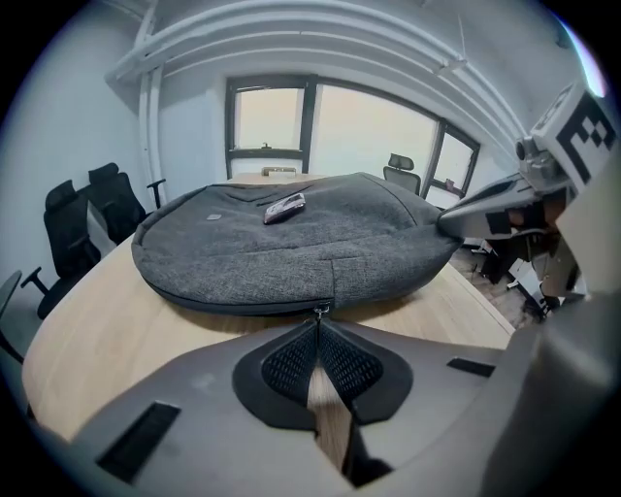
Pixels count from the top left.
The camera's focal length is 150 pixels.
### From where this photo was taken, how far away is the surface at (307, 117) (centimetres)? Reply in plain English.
About 116.3 cm.

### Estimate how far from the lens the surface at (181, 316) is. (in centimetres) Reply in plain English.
Around 10.6 cm.

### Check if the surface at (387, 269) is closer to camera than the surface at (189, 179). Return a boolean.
true

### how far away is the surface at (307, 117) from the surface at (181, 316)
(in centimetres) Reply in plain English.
Approximately 172.6 cm.

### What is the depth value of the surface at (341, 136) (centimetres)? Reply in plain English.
Around 130.0 cm.

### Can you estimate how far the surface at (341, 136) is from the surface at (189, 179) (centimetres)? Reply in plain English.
approx 164.0 cm

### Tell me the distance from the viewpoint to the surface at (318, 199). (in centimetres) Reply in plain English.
I'd estimate 21.1 cm.

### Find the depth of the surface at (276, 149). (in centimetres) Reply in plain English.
Around 135.4 cm.

